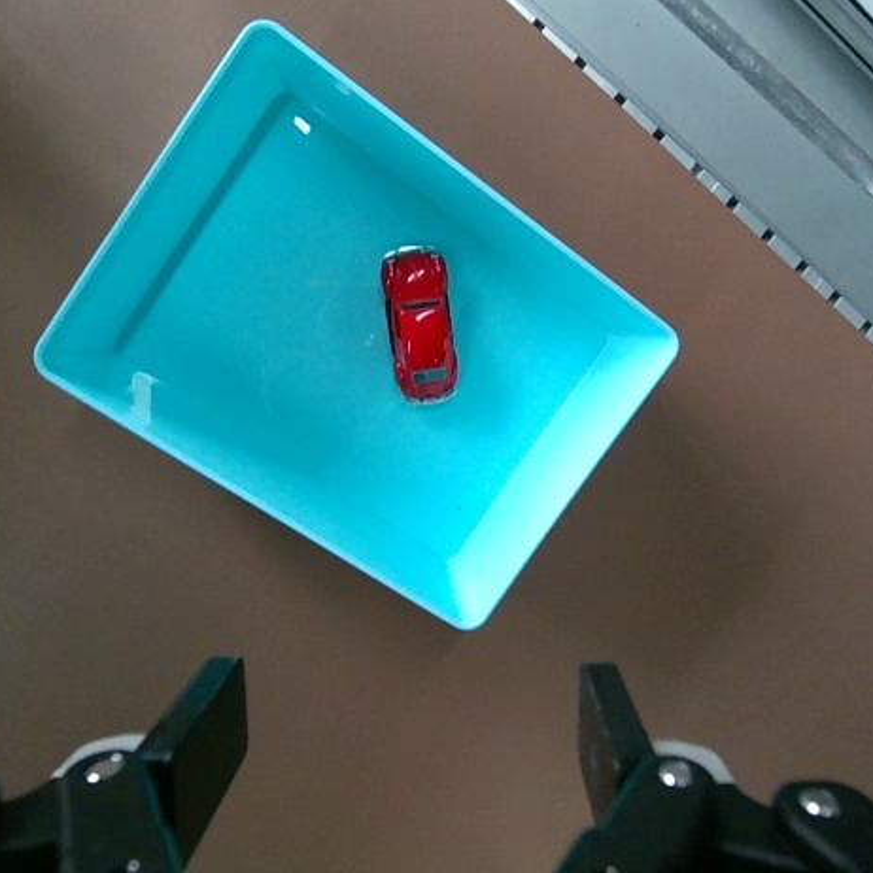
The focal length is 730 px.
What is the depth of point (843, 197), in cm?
137.7
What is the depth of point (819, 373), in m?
0.603
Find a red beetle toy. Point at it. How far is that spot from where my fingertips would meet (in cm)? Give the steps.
Where the fingertips would meet: at (417, 689), depth ≈ 16.4 cm
Red beetle toy: at (416, 316), depth ≈ 50.9 cm
Ahead = object depth − fingertip depth = 50.9 − 16.4 = 34.5 cm
Right of the fingertips ≈ -2.3 cm
Down from the fingertips ≈ -13.4 cm
Total distance = √(ahead² + right² + down²) = √(34.5² + (-2.3)² + (-13.4)²) = 37.1 cm
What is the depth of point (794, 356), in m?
0.597
